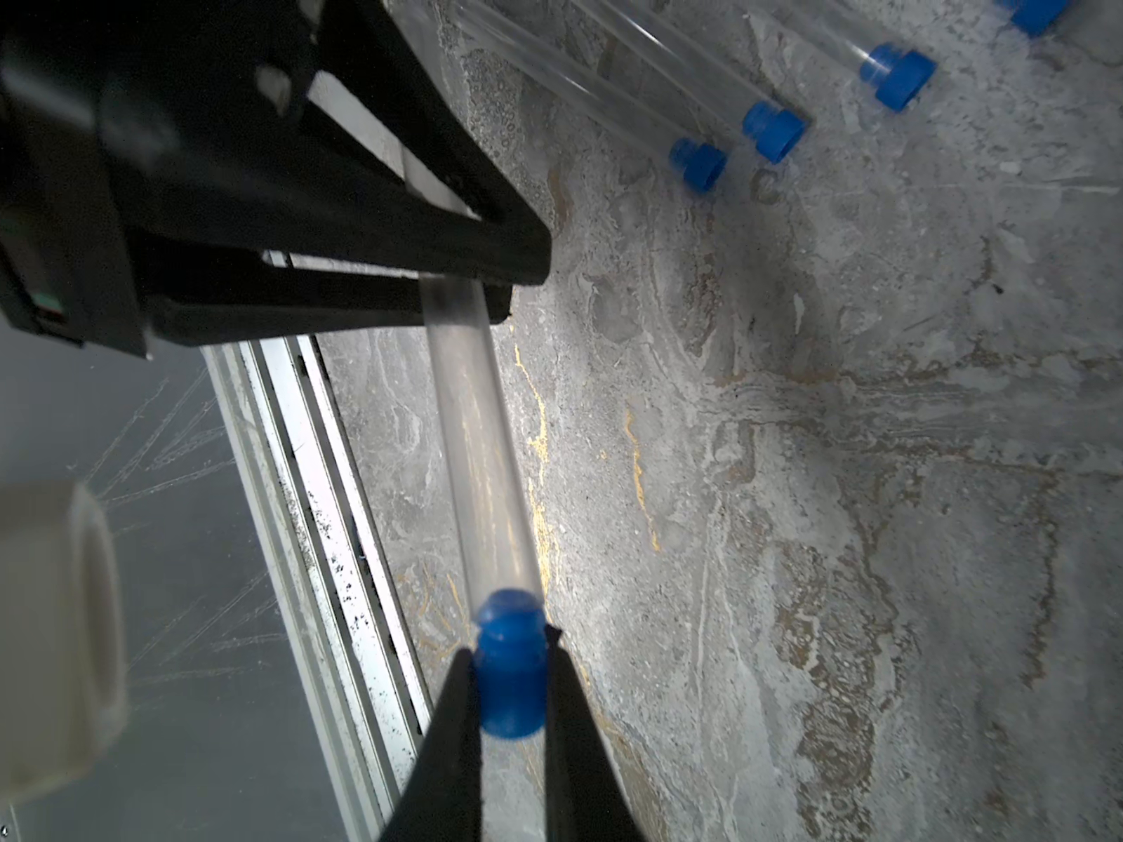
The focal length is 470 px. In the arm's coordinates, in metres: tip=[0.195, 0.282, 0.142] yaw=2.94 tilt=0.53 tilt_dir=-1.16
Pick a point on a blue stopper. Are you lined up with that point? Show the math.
Blue stopper: pixel (512, 682)
Where the gripper would land: (528, 681)
Offset right in the image ≈ 0.001 m
Offset up in the image ≈ 0.006 m
Image right, in the arm's axes = (cos(yaw), sin(yaw)) = (cos(2.94), sin(2.94)) = (-0.980, 0.200)
Image up, in the arm's axes = (-sin(yaw), cos(yaw)) = (-0.200, -0.980)
Move = offset right × image right + offset up × image up = 0.001 × (-0.980, 0.200) + 0.006 × (-0.200, -0.980) = (-0.002, -0.006) m
Goal = tip + move = (0.195, 0.282) + (-0.002, -0.006) = (0.193, 0.276) m
Length of the move = √((-0.002)² + (-0.006)²) = 0.006 m
Lined up (within 0.02 m)? 0.006 < 0.02, so yes
